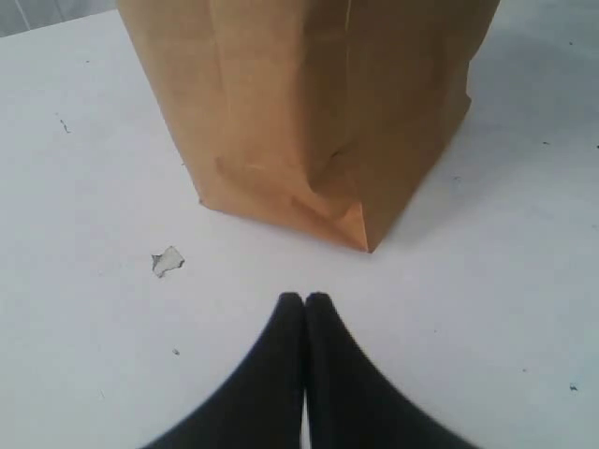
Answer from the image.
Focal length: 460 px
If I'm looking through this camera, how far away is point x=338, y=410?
68 mm

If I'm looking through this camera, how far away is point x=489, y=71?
436 mm

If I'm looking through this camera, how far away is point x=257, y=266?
266 mm

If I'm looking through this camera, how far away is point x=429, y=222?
286 mm

